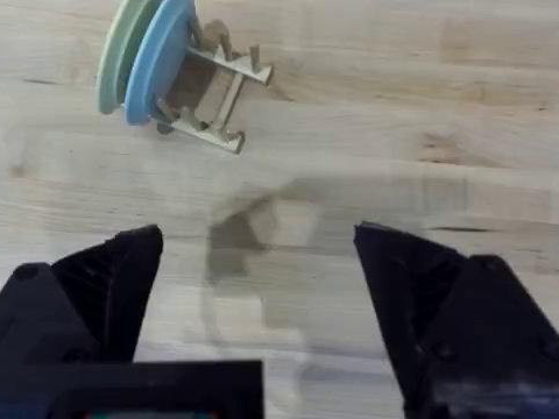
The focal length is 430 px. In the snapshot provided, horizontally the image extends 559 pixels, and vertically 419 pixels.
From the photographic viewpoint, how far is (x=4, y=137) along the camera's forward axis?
14.87 inches

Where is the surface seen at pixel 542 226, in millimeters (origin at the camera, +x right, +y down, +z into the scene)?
(234, 15, 394)

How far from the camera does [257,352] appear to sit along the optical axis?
38.3cm

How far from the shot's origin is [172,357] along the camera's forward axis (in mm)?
381

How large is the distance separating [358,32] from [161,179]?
0.738 ft

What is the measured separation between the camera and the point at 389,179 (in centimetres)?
39.0

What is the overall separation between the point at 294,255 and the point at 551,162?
0.246 metres

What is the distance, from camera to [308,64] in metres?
0.389

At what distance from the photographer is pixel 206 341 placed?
1.251 feet

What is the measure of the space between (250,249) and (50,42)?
10.51 inches

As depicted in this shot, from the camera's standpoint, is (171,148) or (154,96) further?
(171,148)

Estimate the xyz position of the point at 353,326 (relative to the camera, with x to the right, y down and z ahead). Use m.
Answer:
(0.065, 0.105, 0.387)

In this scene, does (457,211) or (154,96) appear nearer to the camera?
(154,96)

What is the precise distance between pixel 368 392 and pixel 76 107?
0.370 metres

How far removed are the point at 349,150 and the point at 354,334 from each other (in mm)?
165

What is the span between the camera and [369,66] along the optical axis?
39.1 cm

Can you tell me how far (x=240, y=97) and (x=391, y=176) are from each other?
15.5 centimetres

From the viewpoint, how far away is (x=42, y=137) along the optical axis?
1.244 feet

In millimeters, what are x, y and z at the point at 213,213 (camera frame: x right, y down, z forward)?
(-60, 4, 384)

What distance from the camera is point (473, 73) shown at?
15.55 inches
